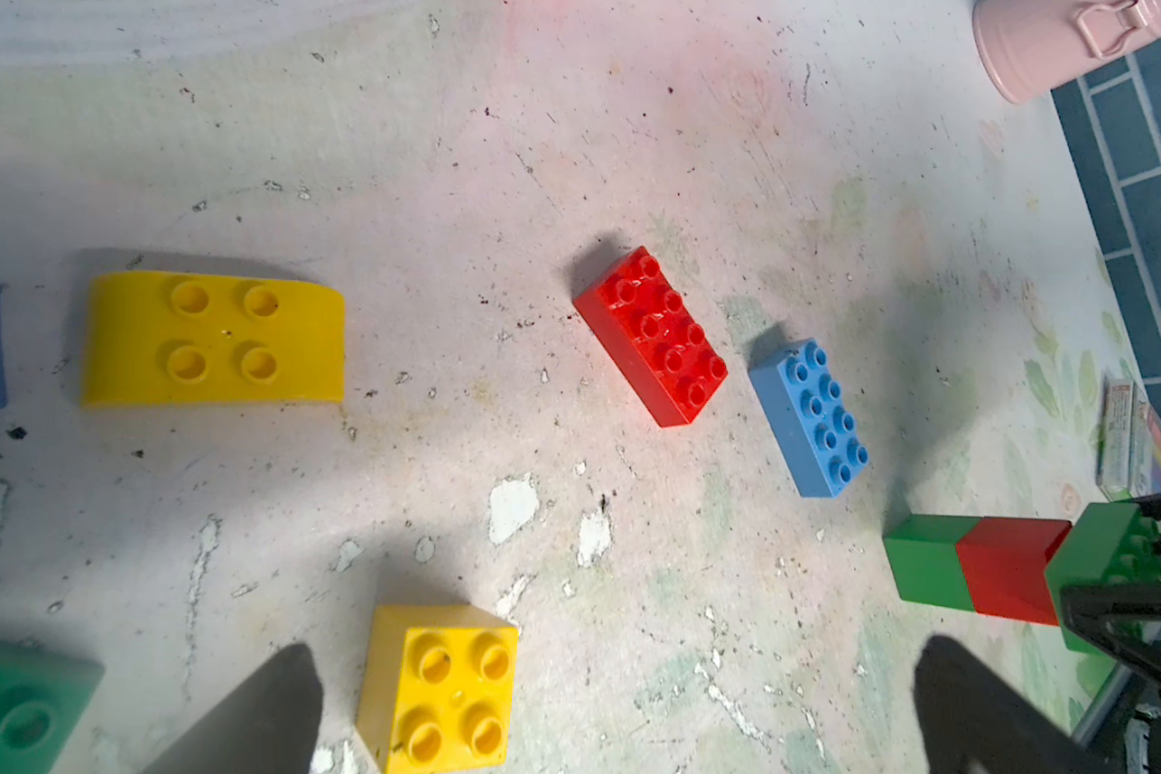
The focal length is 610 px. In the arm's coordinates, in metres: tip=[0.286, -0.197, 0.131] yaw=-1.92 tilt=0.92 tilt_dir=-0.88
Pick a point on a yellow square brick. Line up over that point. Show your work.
Yellow square brick: at (440, 688)
Spot straight below the gripper: (405, 570)
Gap right in the picture ≈ 0.000 m
Gap up in the picture ≈ -0.022 m
Picture right, in the arm's axes = (cos(yaw), sin(yaw)) = (cos(-1.92), sin(-1.92)) = (-0.342, -0.940)
Picture up, in the arm's axes = (-sin(yaw), cos(yaw)) = (0.940, -0.342)
Move = gap right × picture right + gap up × picture up = 0.000 × (-0.342, -0.940) + (-0.022) × (0.940, -0.342) = (-0.021, 0.008) m
Goal = tip + move = (0.286, -0.197) + (-0.021, 0.008) = (0.265, -0.189) m
Length of the move = √((-0.021)² + 0.008²) = 0.022 m
Lined up already (within 0.02 m)? 0.022 ≥ 0.02, so no
